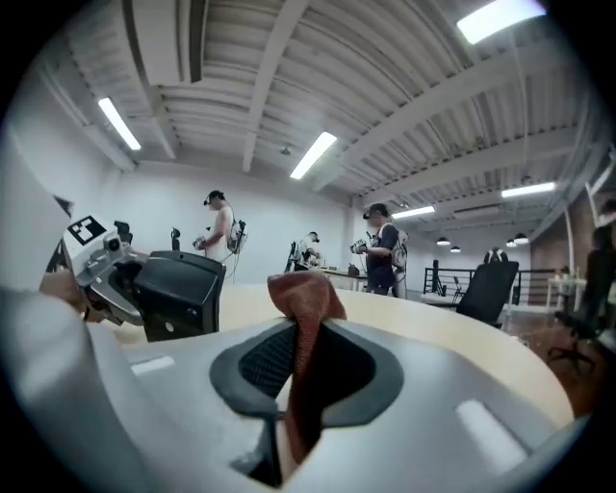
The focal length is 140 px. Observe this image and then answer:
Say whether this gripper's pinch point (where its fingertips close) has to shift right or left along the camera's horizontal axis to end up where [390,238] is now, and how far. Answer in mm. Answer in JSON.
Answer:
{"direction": "right", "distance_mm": 799}

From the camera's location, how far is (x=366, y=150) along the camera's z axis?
6.881ft

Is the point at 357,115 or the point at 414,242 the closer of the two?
the point at 357,115

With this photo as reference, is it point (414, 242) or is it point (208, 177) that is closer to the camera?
point (208, 177)

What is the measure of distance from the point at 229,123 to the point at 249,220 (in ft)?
6.499

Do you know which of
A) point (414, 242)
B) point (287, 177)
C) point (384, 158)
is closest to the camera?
point (384, 158)

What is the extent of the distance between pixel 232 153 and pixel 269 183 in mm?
1121

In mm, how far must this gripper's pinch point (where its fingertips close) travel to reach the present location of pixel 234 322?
270

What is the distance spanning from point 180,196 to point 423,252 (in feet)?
25.454

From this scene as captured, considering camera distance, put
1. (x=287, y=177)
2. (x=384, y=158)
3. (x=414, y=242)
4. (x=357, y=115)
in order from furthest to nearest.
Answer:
1. (x=414, y=242)
2. (x=287, y=177)
3. (x=384, y=158)
4. (x=357, y=115)

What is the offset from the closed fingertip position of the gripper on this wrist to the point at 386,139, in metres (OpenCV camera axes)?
(1.151, -1.657, 1.612)

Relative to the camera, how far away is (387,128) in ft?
5.335

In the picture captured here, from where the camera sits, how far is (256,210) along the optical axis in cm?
314.3

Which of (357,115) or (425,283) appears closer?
(357,115)

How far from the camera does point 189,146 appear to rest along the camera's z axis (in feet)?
7.749

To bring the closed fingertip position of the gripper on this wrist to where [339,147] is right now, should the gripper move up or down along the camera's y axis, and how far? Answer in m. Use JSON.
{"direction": "up", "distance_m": 1.941}

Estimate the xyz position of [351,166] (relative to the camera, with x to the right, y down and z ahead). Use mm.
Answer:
(932, -1781, 2896)

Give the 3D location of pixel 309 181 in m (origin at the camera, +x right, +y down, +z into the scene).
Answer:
(-0.001, -1.742, 3.675)

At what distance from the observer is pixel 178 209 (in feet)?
8.009

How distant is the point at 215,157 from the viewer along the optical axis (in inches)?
106.26

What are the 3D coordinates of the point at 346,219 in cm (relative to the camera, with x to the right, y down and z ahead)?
(108.2, -82.4, 418.9)

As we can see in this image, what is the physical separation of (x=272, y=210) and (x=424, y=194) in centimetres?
409.5

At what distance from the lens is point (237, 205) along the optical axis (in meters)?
2.968

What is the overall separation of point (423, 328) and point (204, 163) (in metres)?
4.162

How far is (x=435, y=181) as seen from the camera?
2.233 meters

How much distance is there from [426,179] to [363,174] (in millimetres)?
1427

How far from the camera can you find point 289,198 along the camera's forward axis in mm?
3465
